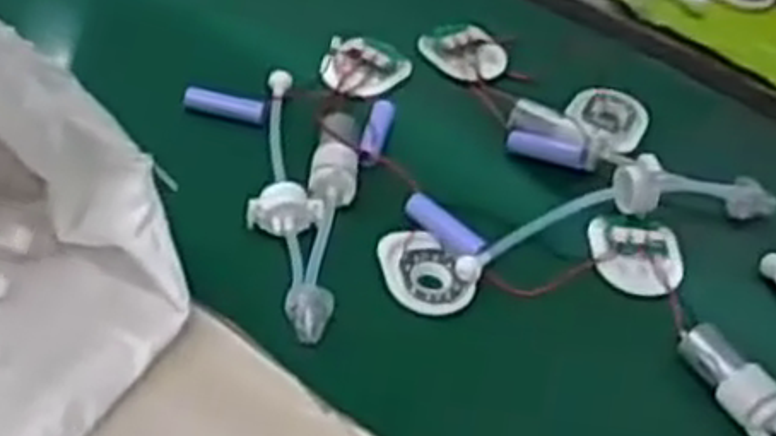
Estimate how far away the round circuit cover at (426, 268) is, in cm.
62.8
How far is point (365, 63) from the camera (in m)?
0.753
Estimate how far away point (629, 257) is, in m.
0.643
